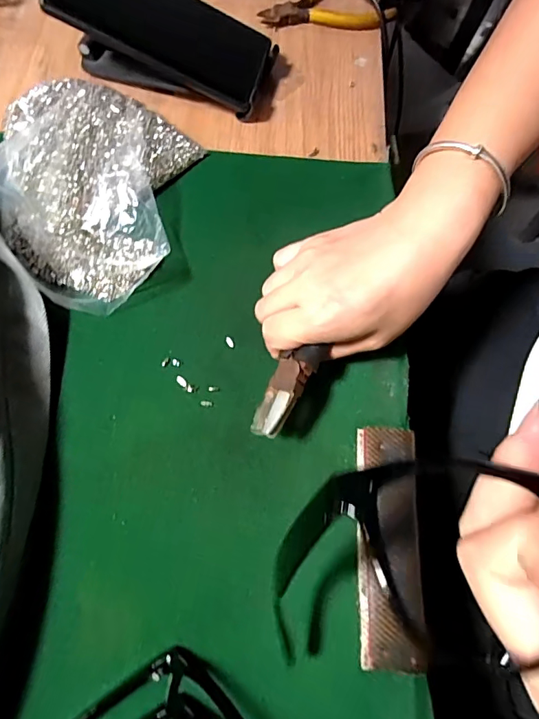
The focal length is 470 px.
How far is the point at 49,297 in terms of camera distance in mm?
286

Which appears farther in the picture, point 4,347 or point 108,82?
point 108,82

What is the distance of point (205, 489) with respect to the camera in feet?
0.92

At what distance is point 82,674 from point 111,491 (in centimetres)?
8.7

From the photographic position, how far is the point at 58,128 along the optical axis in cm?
30.0

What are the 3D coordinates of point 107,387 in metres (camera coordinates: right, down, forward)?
(-0.102, 0.015, 0.288)

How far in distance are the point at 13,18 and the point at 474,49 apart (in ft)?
3.96

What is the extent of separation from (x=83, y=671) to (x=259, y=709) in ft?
0.30

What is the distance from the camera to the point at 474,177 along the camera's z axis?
238 millimetres

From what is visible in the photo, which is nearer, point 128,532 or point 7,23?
point 128,532

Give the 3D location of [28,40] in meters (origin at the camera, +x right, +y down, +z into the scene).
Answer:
(-0.212, -0.280, 0.359)

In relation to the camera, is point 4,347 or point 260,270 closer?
point 4,347

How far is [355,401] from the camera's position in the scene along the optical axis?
0.30 m

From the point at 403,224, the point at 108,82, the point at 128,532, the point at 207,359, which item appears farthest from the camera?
the point at 108,82

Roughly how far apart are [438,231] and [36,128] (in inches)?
10.75

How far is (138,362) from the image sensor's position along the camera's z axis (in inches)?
11.59

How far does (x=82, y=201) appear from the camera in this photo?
11.87 inches

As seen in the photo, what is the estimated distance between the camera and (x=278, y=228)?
1.072ft

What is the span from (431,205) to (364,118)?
0.16 meters

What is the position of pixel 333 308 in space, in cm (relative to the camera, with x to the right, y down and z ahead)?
(3.3, -2.9, 24.5)

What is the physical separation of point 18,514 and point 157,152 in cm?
24.7

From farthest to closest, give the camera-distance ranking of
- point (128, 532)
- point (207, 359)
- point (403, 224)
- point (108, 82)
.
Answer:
point (108, 82) → point (207, 359) → point (128, 532) → point (403, 224)

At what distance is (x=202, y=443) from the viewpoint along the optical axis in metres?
0.29
